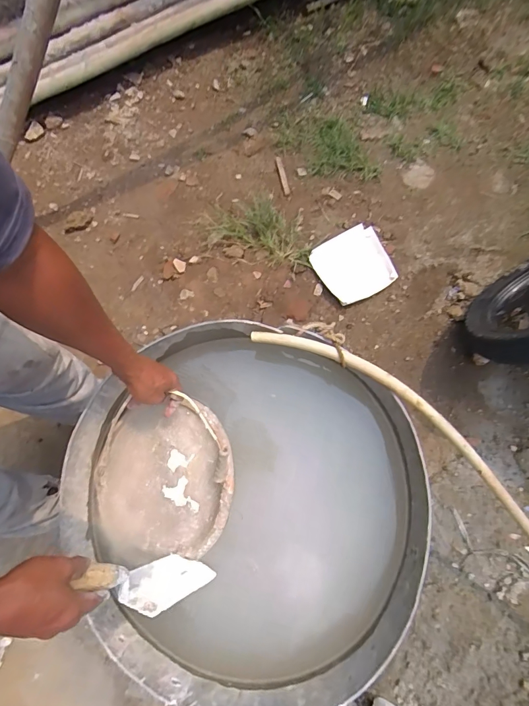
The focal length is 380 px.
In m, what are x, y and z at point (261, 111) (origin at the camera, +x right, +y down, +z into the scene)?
(-0.011, -0.889, 1.390)

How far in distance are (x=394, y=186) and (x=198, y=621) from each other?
1.218 metres

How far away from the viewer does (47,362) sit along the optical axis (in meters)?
0.663

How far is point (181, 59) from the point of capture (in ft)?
4.970

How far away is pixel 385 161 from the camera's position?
120.7 centimetres

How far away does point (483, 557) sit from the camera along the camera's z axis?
2.945 feet

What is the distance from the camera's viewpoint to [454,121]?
124.1cm

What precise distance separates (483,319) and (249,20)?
1.565 m

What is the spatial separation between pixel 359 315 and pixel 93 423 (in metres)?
0.761

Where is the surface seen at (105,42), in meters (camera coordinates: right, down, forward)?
(-0.624, -1.216, 1.481)

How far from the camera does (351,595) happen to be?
60.6 cm

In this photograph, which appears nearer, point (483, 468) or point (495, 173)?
point (483, 468)

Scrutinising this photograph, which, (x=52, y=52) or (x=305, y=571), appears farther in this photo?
(x=52, y=52)

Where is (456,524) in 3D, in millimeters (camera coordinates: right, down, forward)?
(469, 419, 926)

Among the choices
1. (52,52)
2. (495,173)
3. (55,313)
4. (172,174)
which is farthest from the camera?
(52,52)

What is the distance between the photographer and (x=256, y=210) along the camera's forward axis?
1143mm

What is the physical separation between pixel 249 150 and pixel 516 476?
1292 millimetres

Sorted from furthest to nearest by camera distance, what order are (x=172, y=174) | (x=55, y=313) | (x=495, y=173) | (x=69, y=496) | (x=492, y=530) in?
(x=172, y=174)
(x=495, y=173)
(x=492, y=530)
(x=69, y=496)
(x=55, y=313)

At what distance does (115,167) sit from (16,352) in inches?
40.87

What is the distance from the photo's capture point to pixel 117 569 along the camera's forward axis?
0.501 metres

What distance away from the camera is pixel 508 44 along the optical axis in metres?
1.296

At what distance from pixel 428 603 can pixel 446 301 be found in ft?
2.547

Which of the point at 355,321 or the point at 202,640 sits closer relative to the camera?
the point at 202,640
